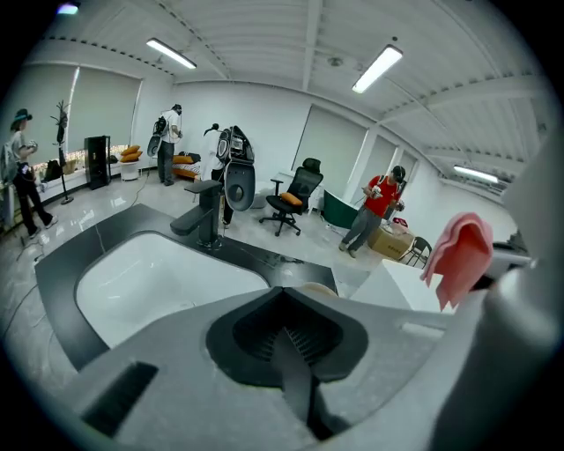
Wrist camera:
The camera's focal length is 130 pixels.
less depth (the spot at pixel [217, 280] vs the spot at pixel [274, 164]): The spot at pixel [217, 280].
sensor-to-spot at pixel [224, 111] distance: 2.55 m.
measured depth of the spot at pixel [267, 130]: 2.77 m.
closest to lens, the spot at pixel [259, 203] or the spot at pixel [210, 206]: The spot at pixel [210, 206].
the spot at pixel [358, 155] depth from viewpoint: 2.91 m.
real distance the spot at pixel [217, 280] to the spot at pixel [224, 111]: 3.82 m.
